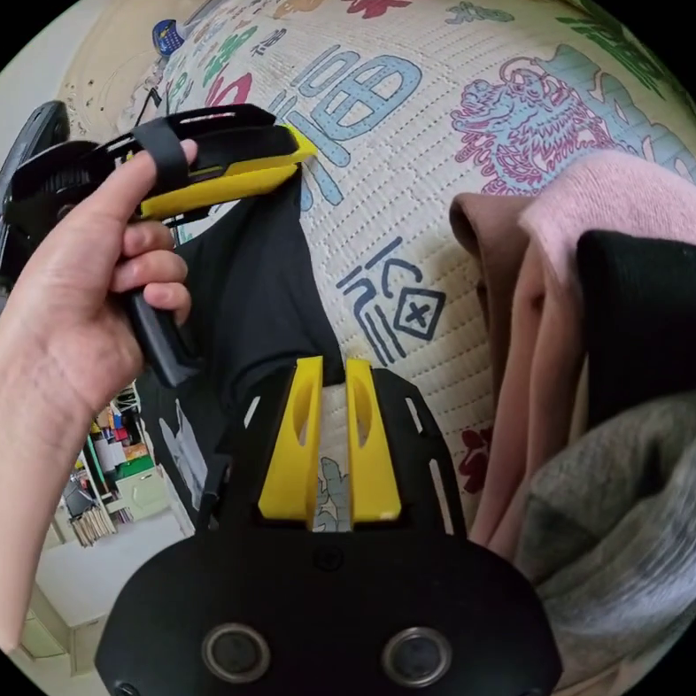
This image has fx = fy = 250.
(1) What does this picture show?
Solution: A fisheye view from a black gripper with yellow fingers shows a hand holding a second, similar gripper over a patterned quilted cover, with black fabric and a pile of clothes or cloth on it.
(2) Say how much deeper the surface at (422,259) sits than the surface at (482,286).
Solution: approximately 2.3 centimeters
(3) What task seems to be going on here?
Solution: Handling or folding clothes
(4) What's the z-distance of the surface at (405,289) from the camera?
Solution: approximately 16.5 centimeters
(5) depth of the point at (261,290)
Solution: approximately 22.6 centimeters
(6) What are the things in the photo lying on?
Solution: They are on a cream quilted cover, probably on a bed, printed with colourful characters and designs.
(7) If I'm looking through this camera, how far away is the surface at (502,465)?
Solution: approximately 10.7 centimeters
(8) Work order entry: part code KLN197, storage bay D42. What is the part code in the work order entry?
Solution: KLN197
